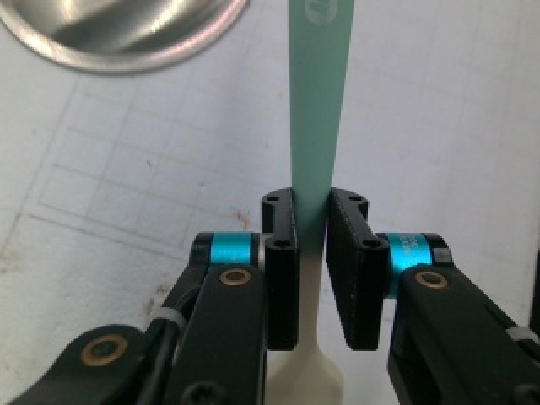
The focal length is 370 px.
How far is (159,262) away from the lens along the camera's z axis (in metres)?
0.17

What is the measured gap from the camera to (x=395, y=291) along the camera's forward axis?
7.6 centimetres

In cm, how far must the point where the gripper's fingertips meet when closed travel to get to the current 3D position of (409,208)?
8.8

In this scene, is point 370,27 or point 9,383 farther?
point 370,27

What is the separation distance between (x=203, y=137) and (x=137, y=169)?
1.39 inches

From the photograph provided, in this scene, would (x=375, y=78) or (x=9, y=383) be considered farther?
(x=375, y=78)

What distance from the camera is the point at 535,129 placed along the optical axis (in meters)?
0.19

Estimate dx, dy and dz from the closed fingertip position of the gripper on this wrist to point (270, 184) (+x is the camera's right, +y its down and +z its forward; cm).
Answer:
(-1.1, -1.5, 6.6)

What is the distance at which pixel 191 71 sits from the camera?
0.19 meters

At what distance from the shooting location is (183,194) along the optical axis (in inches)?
6.91

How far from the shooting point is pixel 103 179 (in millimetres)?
175

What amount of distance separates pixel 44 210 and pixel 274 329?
0.464 ft

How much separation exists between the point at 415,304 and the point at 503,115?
0.18 metres

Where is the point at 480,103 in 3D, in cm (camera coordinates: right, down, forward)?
(11.3, -5.3, 19.3)

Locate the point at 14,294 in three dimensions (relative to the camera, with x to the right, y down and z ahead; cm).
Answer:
(-11.4, 4.1, 16.3)

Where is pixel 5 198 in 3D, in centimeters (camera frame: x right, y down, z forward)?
(-12.4, -0.2, 17.2)

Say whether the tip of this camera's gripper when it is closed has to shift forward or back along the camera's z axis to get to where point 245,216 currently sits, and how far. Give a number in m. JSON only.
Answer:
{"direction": "forward", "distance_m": 0.062}

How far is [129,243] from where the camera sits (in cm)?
16.9

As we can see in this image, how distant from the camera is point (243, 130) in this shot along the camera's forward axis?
0.18 m

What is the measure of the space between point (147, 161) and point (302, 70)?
0.12 meters

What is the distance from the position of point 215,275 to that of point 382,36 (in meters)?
0.18

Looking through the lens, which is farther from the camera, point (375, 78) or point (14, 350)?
point (375, 78)

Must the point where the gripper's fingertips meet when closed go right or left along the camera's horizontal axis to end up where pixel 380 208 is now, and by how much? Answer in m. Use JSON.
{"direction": "right", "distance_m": 0.042}

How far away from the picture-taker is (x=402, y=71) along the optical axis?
195 millimetres
